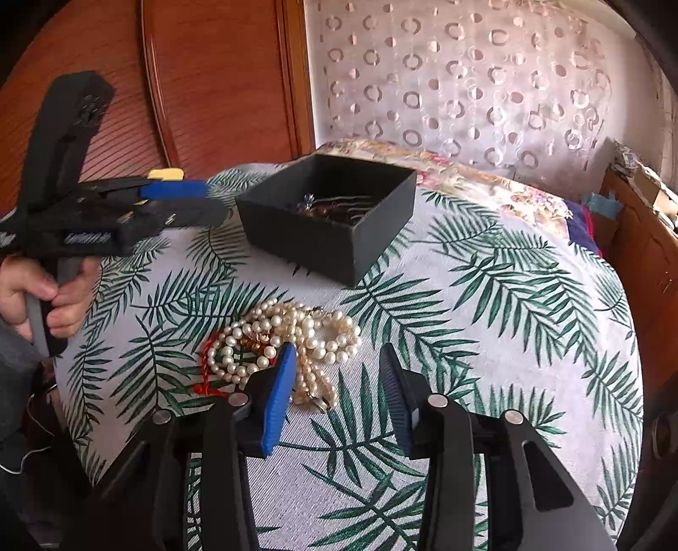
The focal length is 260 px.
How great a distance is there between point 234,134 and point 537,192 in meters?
1.472

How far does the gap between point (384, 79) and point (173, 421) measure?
226.0cm

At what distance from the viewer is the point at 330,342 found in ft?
0.541

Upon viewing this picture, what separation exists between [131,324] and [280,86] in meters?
1.340

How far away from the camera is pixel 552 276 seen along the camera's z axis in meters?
0.199

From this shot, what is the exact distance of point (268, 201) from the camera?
0.257 meters

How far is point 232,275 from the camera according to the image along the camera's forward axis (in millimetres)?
232

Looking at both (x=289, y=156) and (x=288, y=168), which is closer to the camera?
(x=288, y=168)

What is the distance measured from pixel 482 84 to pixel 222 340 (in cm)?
210.3

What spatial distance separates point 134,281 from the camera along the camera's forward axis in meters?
0.241

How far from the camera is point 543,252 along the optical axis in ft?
0.737

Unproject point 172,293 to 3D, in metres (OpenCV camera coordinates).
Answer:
(-0.163, 0.008, 0.221)

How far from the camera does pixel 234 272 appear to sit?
0.234 m

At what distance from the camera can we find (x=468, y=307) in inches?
7.31

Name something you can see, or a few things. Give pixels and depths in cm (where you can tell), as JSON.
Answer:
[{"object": "red cord", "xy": [204, 360]}, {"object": "black box", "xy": [326, 221], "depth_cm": 17.5}, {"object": "tabletop", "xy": [487, 339], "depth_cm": 16.4}, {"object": "pearl necklaces", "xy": [293, 335]}]

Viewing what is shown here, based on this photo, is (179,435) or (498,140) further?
(498,140)

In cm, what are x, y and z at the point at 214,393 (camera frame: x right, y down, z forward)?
(-8.3, 7.2, 15.0)

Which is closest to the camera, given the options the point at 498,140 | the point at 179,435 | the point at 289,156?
the point at 179,435
